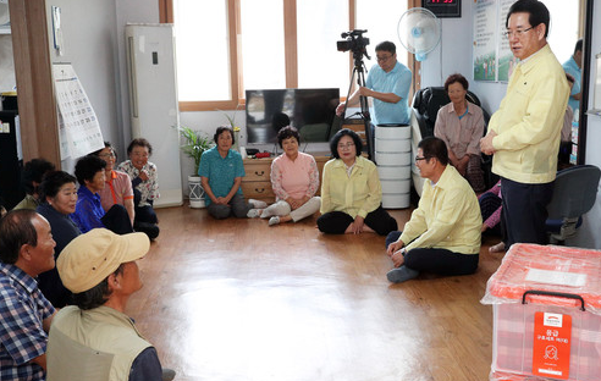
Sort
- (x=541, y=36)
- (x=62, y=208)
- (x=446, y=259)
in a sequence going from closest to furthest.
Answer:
1. (x=541, y=36)
2. (x=62, y=208)
3. (x=446, y=259)

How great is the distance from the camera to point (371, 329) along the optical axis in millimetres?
3329

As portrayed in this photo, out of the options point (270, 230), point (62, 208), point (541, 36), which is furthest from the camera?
point (270, 230)

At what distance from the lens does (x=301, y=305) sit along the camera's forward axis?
3.67 m

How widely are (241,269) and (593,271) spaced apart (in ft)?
8.57

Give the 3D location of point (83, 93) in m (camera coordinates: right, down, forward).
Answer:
(-1.77, -0.79, 5.28)

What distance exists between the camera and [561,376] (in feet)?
6.74

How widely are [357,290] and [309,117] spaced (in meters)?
3.04

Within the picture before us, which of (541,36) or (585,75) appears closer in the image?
(541,36)

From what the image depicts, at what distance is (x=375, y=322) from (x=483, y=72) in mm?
3812

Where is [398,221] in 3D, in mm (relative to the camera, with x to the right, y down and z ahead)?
(856, 271, 5603)

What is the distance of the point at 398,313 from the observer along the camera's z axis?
11.6 feet

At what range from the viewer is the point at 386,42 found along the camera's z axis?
19.7ft

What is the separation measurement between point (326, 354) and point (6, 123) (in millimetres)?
2948

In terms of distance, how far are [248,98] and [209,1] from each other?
1.16 meters

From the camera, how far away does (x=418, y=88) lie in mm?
6994

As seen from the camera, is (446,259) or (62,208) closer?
(62,208)

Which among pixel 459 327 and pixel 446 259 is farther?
pixel 446 259

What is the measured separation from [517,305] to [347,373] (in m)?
1.02

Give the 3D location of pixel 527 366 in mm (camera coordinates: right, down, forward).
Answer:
(744, 579, 2117)

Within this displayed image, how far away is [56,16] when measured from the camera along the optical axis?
15.7 feet

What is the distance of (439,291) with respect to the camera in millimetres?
3845

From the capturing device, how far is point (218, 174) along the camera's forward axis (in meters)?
6.00
